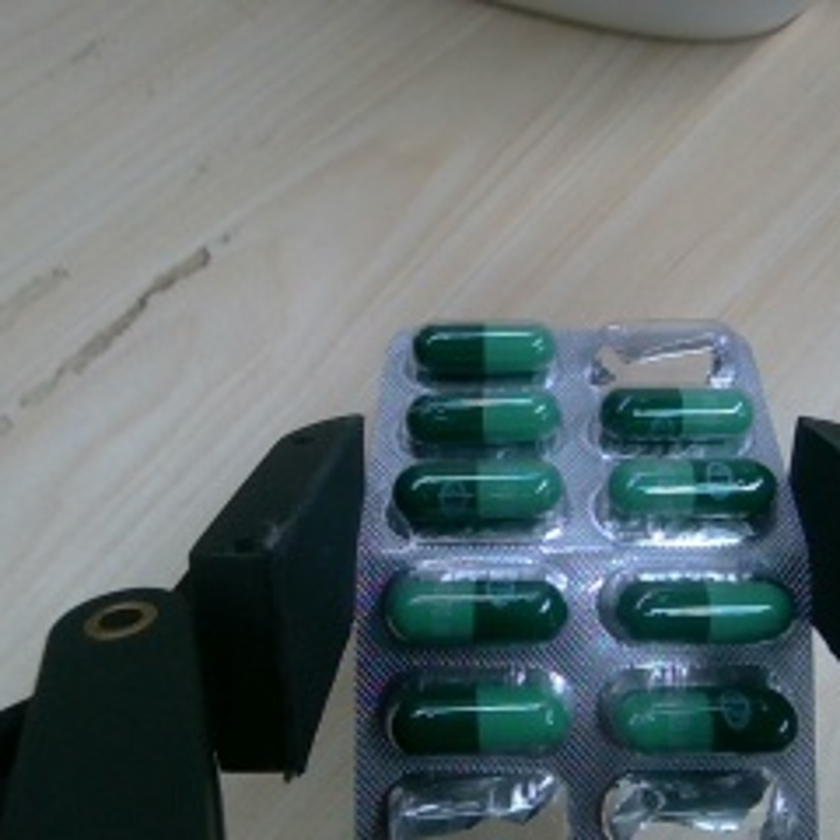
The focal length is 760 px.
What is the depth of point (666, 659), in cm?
8.1
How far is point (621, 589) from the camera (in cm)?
8.2
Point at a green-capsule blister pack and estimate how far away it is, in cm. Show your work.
Pixel: (586, 691)
Endpoints: (362, 581), (806, 581)
Size in pixels = 806 - 362 = 444 px
Physical size ≈ 5.0 cm
Depth = focal length × physical size / size in pixels = 760 × 5.0 / 444 = 8.6 cm
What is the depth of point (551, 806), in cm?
7.6
